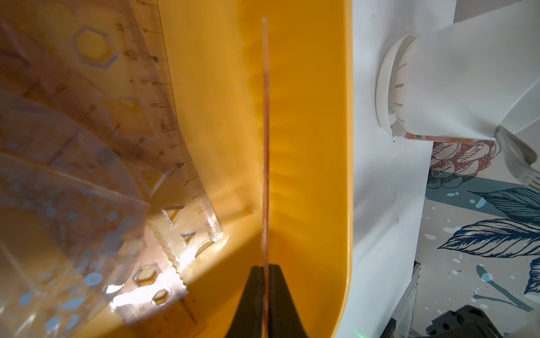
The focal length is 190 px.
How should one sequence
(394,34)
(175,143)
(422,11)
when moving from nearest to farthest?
1. (175,143)
2. (394,34)
3. (422,11)

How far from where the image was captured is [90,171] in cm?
8.2

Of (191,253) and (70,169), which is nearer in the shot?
(70,169)

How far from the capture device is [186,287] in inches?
4.68

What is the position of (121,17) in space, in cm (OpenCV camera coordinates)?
(-6.1, -5.9, 8.0)

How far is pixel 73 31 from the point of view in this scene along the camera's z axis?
7.2 cm

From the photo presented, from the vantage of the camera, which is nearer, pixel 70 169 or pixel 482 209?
pixel 70 169

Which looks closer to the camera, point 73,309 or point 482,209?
point 73,309

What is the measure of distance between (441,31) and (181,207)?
0.962ft

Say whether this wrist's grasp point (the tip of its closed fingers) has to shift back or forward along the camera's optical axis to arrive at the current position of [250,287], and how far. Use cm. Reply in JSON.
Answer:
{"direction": "back", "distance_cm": 1.9}

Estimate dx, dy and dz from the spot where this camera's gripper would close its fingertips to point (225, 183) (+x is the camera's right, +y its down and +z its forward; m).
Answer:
(-0.027, -0.040, 0.029)

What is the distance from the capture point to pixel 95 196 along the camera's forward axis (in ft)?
0.277

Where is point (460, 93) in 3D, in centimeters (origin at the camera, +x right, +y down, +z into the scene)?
(18.1, -6.4, 17.6)

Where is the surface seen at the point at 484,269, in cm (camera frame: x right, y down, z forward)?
(58.4, 26.1, 50.7)

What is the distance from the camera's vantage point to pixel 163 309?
0.369 feet

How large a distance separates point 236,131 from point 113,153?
0.064 m

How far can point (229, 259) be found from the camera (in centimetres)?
13.6

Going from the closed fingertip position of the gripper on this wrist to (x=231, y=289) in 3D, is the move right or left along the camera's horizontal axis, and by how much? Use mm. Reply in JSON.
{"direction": "left", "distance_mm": 27}

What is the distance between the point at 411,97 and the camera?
209 millimetres

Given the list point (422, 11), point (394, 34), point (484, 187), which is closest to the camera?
point (394, 34)

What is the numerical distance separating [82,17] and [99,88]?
2.4 cm

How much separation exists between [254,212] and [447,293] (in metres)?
0.802

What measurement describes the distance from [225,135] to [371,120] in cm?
20.8

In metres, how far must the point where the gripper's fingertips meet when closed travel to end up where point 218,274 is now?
0.055

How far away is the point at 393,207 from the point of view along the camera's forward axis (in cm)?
35.6

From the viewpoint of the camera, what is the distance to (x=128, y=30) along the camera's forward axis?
8.2 centimetres
